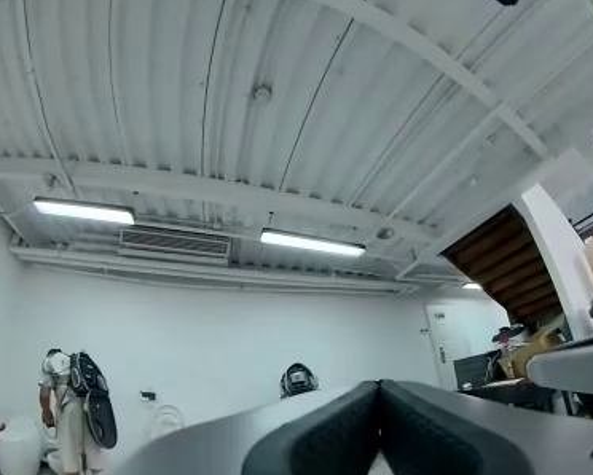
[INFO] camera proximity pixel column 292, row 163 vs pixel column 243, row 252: Pixel column 292, row 163.
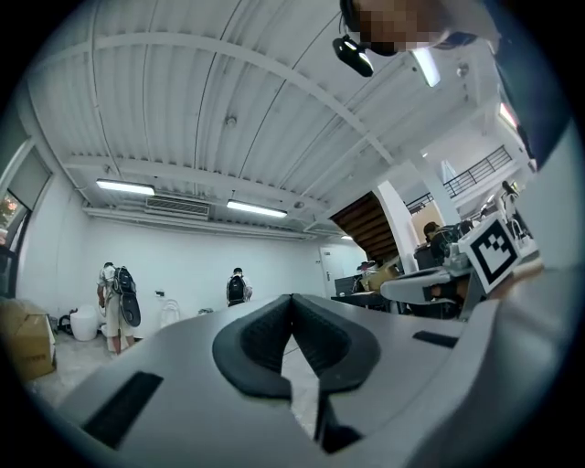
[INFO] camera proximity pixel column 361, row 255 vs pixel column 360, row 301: Pixel column 360, row 301.
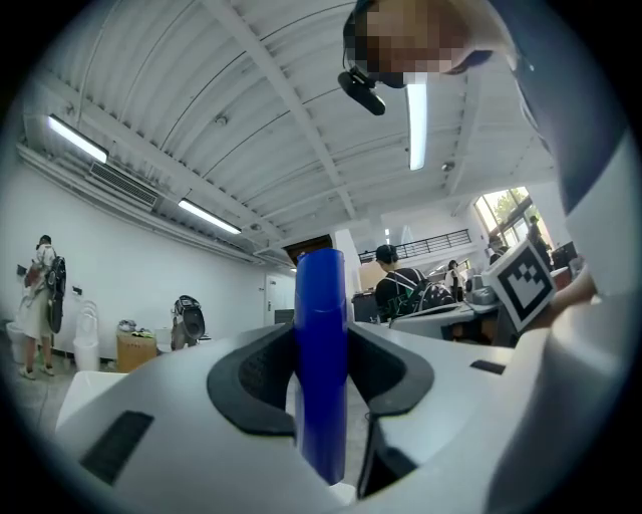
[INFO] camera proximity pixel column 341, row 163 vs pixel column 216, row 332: Pixel column 341, row 163.
